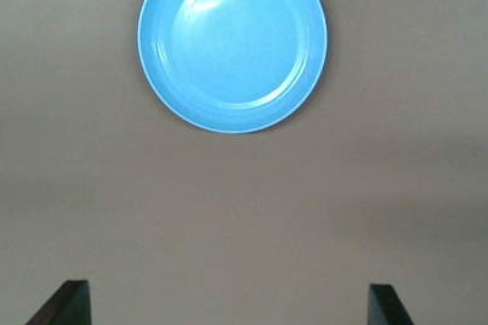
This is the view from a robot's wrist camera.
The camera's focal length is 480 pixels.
vertical gripper-frame offset to the blue plate located at (x=232, y=34) in mm? A rough figure will do. Number only. Use signs: + is up.
+114

800 millimetres forward along the gripper axis — would that still leave it short of the blue plate located at (x=232, y=34)?
no

Give me the side offset to the blue plate located at (x=232, y=34), measured from the fingertips. Use mm. A rough figure will do. Number only. Positive means right.
-20

